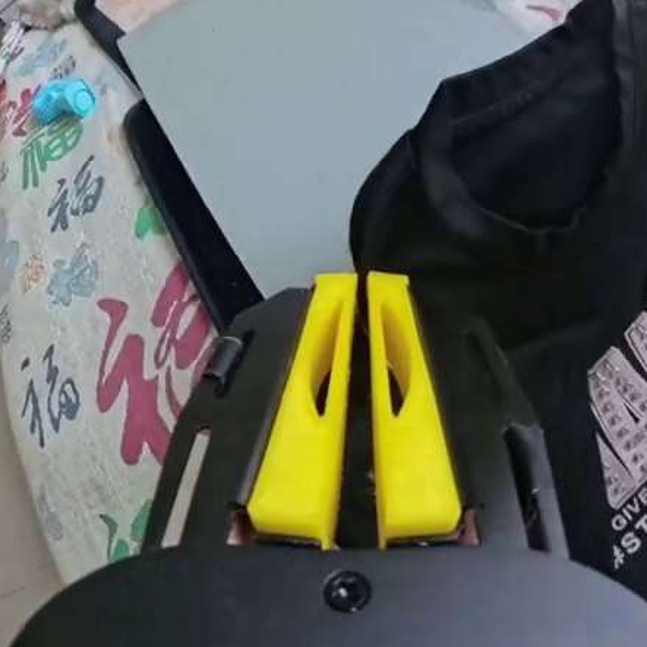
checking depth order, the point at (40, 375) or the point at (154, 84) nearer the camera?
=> the point at (40, 375)
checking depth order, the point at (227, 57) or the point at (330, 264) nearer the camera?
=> the point at (330, 264)
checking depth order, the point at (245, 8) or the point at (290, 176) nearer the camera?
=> the point at (290, 176)
